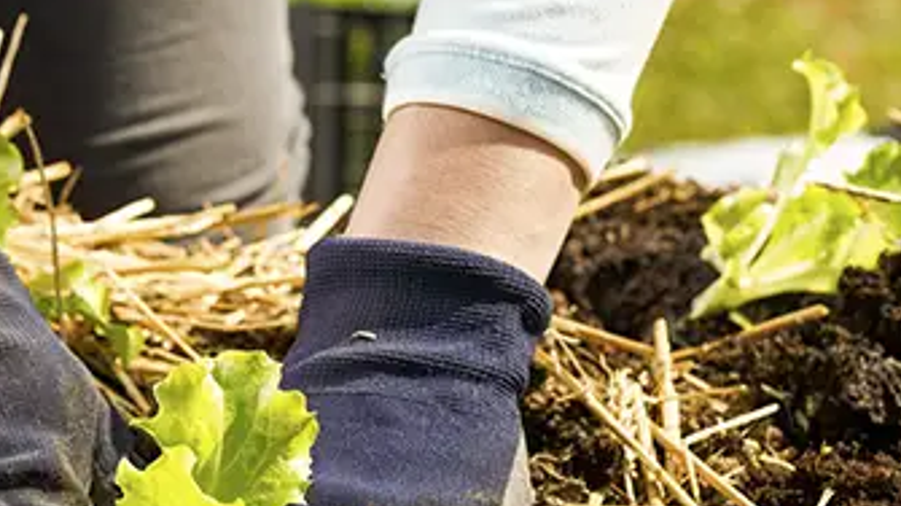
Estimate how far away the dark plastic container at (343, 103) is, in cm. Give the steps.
Edge pixels: (334, 5), (322, 206)
Physical span ~ 13.7 cm
Span in the image = sqrt((334 - 322)**2 + (206 - 5)**2) = 201 px
Focal length ~ 4380 px
Depth = focal length * physical span / span in the image = 4380 * 13.7 / 201 = 298.5 cm
